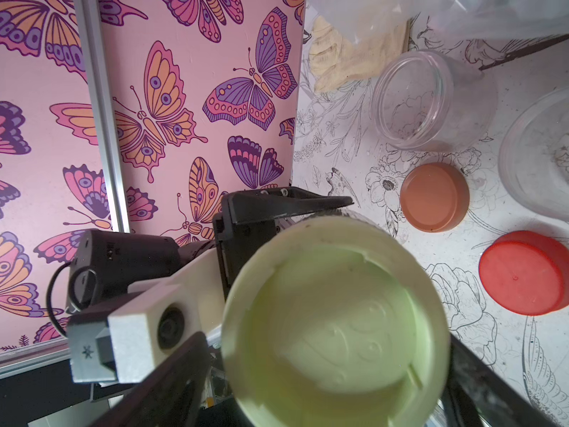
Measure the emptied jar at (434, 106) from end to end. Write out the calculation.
Real span ~ 12.8 cm
Edges: (376, 84), (486, 127)
Span in pixels = sqrt((486 - 376)**2 + (127 - 84)**2) = 118 px
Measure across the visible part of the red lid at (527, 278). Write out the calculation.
Real span ~ 7.0 cm
Edges: (517, 312), (542, 235)
Span in pixels = sqrt((542 - 517)**2 + (312 - 235)**2) = 81 px
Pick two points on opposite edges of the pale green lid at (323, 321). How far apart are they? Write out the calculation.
Real span ~ 7.2 cm
Edges: (223, 321), (446, 321)
Span in pixels = 446 - 223 = 223 px
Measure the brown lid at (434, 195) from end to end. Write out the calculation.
Real span ~ 7.9 cm
Edges: (434, 163), (434, 231)
Span in pixels = 231 - 163 = 68 px
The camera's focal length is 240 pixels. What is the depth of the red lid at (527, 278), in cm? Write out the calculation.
Distance = focal length * real span / span in pixels = 240 * 7.0 / 81 = 20.7 cm
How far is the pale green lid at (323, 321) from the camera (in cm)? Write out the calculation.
Distance = focal length * real span / span in pixels = 240 * 7.2 / 223 = 7.7 cm
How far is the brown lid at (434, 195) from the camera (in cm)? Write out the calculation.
Distance = focal length * real span / span in pixels = 240 * 7.9 / 68 = 27.9 cm
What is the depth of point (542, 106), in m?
0.127
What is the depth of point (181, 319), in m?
0.121
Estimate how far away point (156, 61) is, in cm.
49.1
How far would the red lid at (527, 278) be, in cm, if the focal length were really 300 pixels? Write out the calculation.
Distance = focal length * real span / span in pixels = 300 * 7.0 / 81 = 25.9 cm
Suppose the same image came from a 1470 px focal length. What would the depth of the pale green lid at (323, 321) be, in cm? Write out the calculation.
Distance = focal length * real span / span in pixels = 1470 * 7.2 / 223 = 47.5 cm
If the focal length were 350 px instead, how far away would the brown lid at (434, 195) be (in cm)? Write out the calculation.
Distance = focal length * real span / span in pixels = 350 * 7.9 / 68 = 40.7 cm
